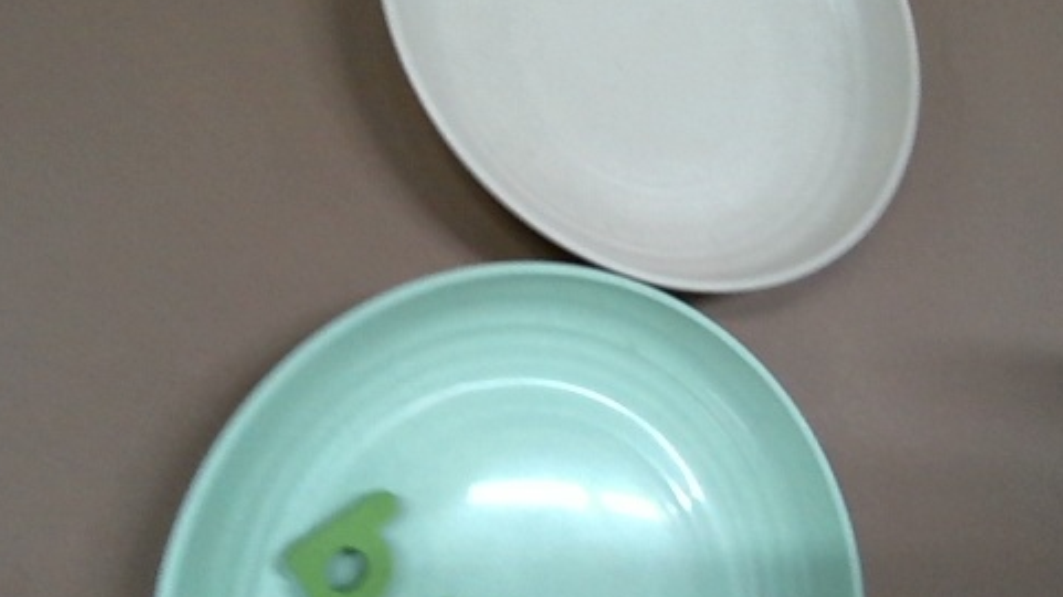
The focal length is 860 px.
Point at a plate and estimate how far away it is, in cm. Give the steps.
Position in the image: (538, 390)
Edges: (160, 569), (860, 569)
Apparent size = 860 - 160 = 700 px
Actual size: about 19.7 cm
Distance from the camera = focal length * actual size / apparent size = 860 * 19.7 / 700 = 24.2 cm
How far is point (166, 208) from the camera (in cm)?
23.4
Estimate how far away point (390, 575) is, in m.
0.230
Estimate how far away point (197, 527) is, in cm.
20.1
